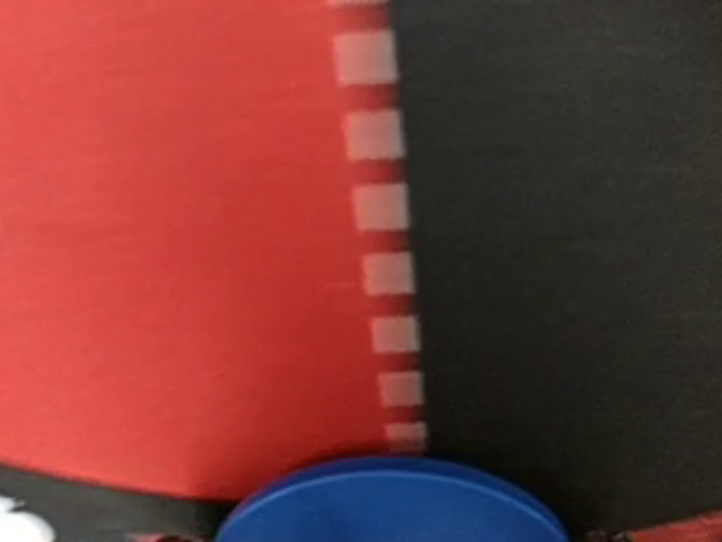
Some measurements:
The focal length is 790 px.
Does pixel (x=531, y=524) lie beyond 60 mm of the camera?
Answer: Yep
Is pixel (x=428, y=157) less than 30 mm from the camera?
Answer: Nope
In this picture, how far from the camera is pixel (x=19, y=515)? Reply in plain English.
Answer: The camera is 112 mm from pixel (x=19, y=515).
